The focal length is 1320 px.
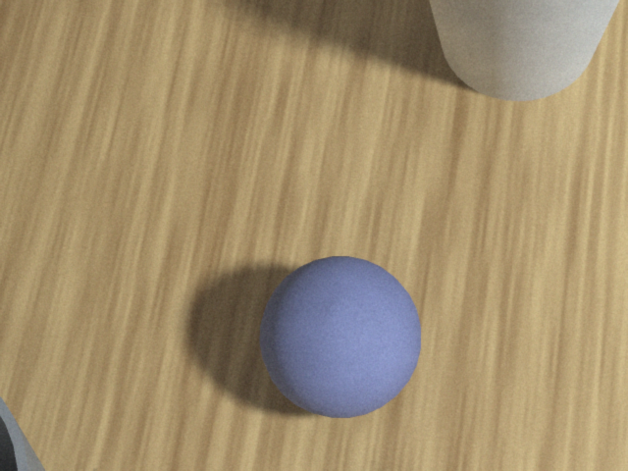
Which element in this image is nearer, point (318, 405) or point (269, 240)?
point (318, 405)

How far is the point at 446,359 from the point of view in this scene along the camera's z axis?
1.599 ft

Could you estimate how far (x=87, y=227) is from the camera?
523 mm

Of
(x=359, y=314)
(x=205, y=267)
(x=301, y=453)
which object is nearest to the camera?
(x=359, y=314)

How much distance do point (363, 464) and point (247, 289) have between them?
8.1cm

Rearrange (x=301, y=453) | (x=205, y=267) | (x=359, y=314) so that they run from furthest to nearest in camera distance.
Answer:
1. (x=205, y=267)
2. (x=301, y=453)
3. (x=359, y=314)

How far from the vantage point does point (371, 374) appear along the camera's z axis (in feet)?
1.45

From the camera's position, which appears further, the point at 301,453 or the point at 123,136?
the point at 123,136

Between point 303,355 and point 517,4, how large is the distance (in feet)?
0.45

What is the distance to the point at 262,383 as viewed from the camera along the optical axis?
49.0 centimetres

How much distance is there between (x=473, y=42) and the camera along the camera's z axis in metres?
0.49

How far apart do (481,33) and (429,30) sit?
0.232 ft

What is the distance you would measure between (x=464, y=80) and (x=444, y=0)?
6.5cm

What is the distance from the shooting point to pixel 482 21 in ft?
1.52

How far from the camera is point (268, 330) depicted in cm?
45.1

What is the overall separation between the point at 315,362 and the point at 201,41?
17.4 cm

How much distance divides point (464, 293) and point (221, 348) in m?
0.09

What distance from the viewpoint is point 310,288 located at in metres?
0.45

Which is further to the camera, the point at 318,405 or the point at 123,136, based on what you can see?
the point at 123,136

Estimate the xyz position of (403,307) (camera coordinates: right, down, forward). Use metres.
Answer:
(0.031, 0.025, 0.450)

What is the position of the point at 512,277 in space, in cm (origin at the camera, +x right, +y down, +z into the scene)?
(7.5, 1.6, 49.8)

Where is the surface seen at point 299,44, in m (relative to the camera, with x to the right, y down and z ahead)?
(-0.006, -0.079, 0.547)

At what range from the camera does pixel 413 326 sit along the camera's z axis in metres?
0.45
